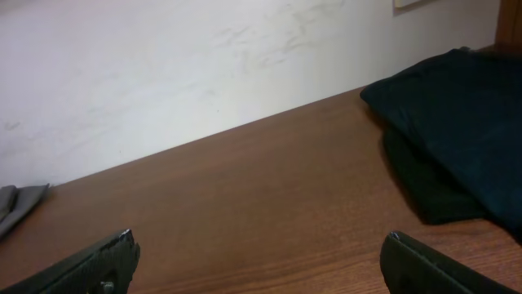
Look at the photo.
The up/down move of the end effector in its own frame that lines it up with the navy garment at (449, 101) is 1.2 inches down.
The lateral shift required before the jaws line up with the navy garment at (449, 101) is 11.1 inches right.
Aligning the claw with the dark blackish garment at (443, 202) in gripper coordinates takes 7.4 inches right and 3.7 inches down.
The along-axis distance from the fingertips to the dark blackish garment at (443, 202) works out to 5.9 inches.
